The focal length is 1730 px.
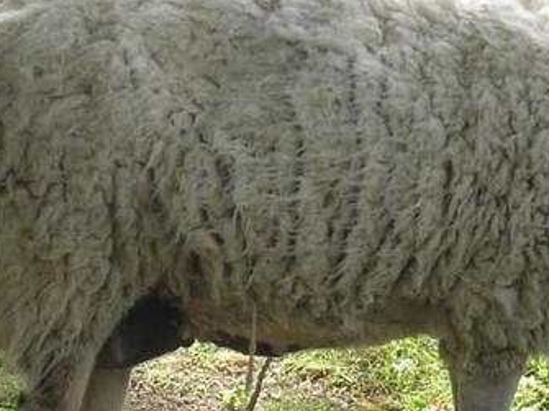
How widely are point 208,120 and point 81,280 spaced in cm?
56

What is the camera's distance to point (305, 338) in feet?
16.8

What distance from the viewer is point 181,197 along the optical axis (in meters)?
4.73

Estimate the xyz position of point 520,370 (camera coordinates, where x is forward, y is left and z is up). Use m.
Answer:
(5.03, -0.71, -0.48)

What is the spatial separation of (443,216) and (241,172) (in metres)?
0.58

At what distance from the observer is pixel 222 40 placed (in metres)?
4.86

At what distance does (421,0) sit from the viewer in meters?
5.12

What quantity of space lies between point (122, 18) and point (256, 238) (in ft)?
2.33

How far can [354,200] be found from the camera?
486cm

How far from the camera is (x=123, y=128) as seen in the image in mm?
4691

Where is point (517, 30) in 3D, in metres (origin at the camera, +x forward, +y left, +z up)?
(5.09, -0.70, 0.50)

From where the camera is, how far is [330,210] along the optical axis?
4.85m

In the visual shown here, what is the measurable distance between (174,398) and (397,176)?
217 cm

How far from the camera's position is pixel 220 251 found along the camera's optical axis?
4803 millimetres

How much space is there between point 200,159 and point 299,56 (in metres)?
0.42

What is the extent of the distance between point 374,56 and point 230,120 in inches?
18.2

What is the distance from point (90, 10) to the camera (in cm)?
479

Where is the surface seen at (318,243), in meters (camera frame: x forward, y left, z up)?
(4.86, -0.12, -0.11)
